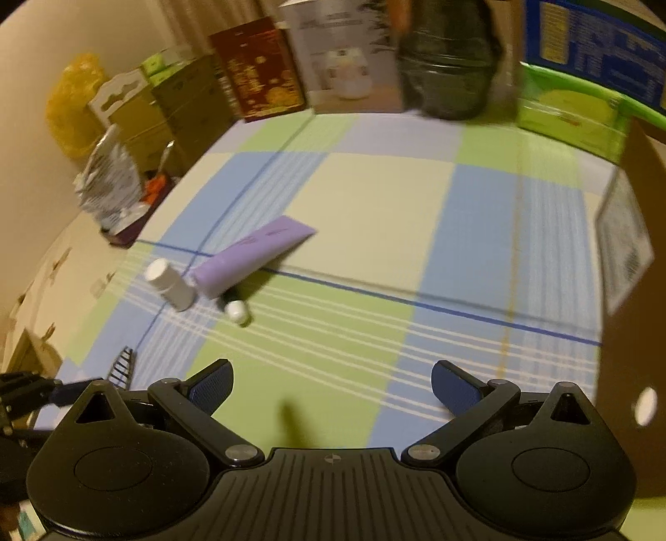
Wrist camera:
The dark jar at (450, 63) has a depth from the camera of 25.8 centimeters.
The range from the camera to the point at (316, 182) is 31.3 centimeters.
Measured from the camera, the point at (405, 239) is 24.7 centimeters away.
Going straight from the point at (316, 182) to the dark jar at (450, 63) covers 20.8 centimeters.
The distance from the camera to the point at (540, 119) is 27.0 centimeters.
